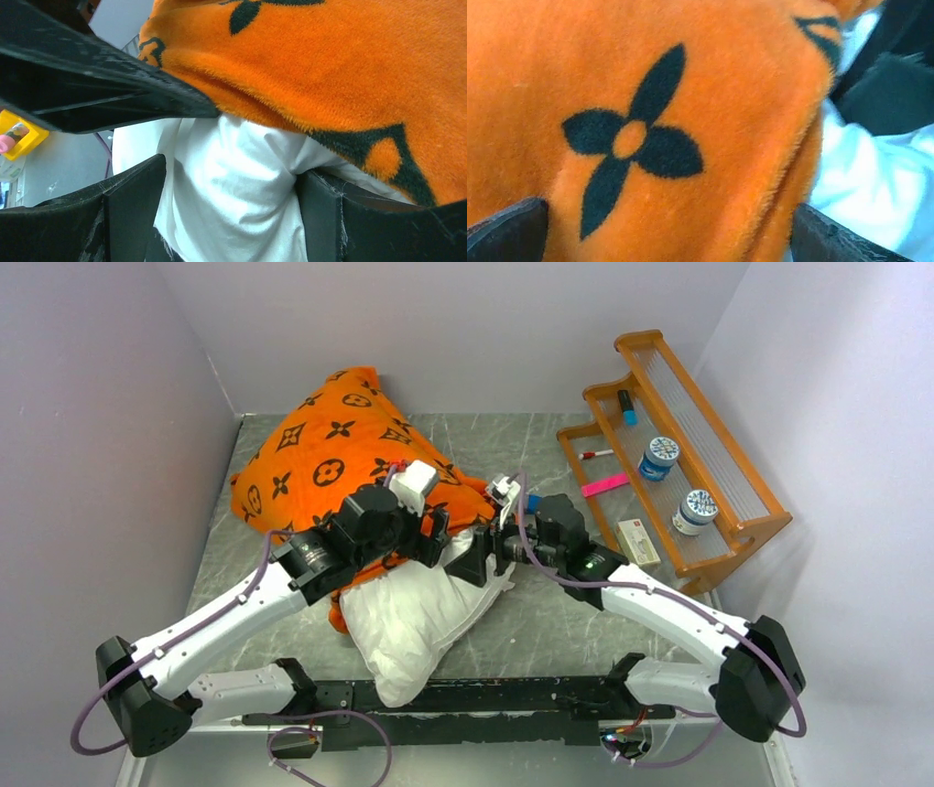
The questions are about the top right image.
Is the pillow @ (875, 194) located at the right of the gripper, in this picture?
Yes.
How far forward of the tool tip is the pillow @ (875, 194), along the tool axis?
About 10 mm, forward only.
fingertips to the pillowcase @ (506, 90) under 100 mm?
Yes.
